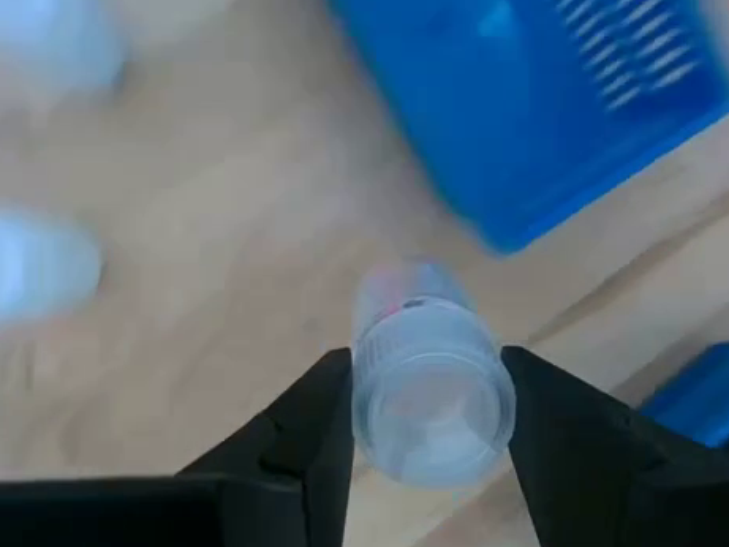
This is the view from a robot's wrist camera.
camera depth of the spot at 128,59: 0.195 m.
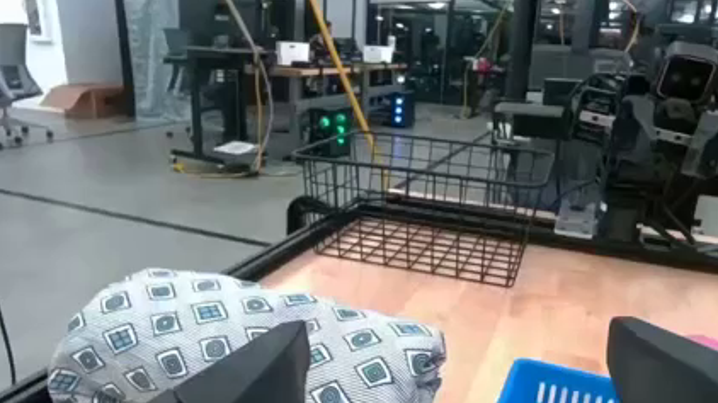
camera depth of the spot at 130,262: 2.653 m.
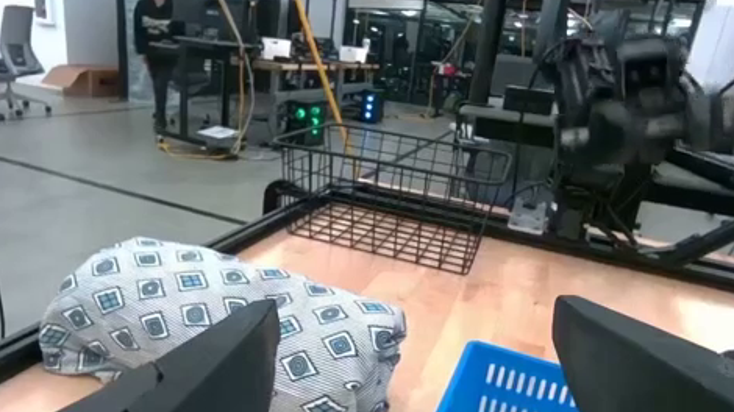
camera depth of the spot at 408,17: 4.758 m.
